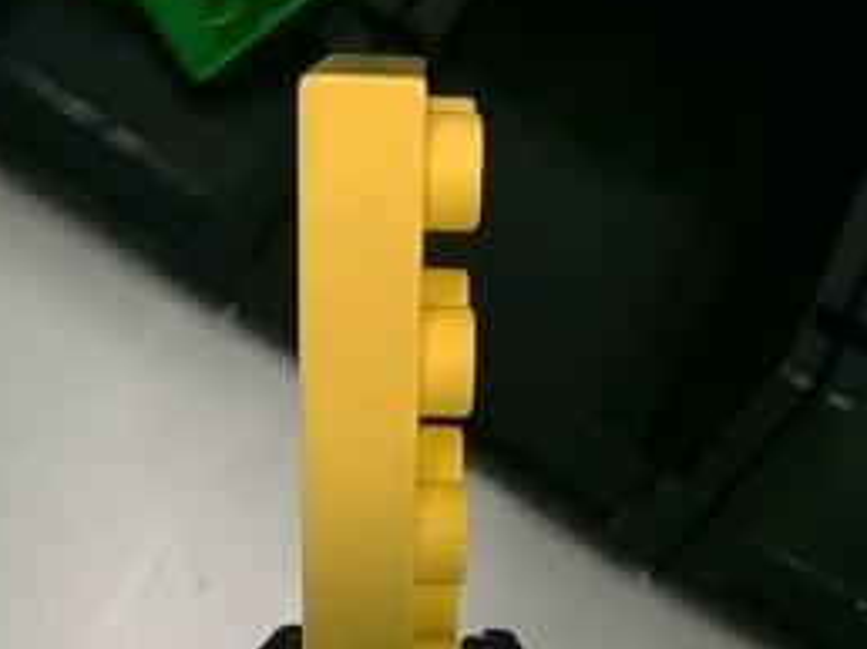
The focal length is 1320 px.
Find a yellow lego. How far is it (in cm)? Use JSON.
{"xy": [391, 156], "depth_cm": 10.2}
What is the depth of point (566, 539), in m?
0.348
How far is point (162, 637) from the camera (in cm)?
31.2
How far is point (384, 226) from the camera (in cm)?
10.4
